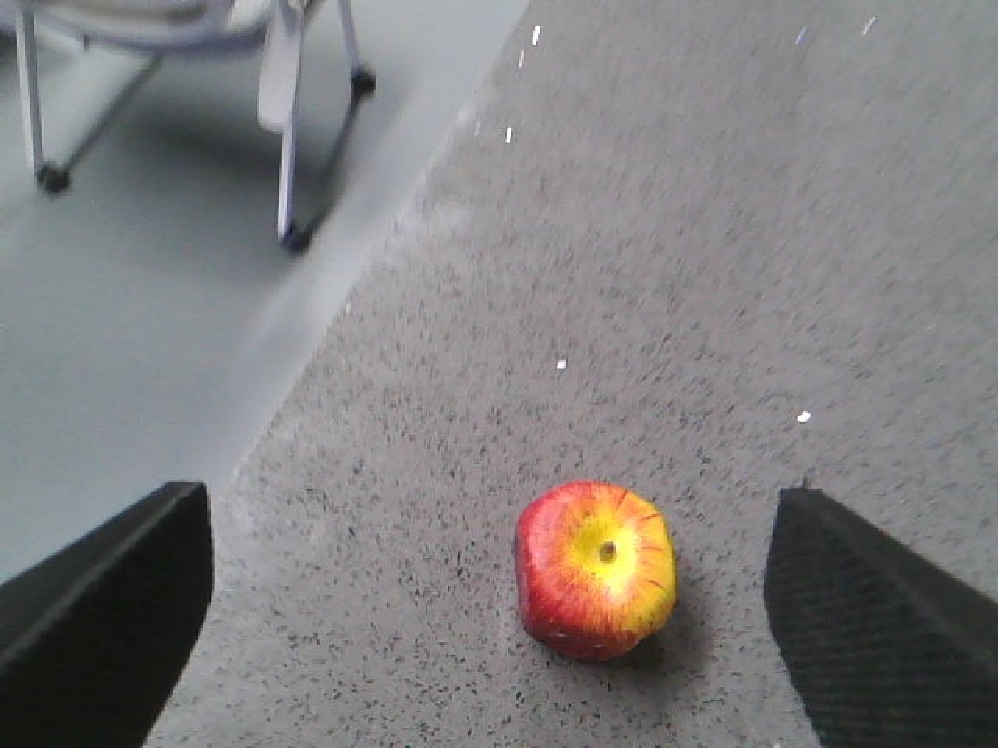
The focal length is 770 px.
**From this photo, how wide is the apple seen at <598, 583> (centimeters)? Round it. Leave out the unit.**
7

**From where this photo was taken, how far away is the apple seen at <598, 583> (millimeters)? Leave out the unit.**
311

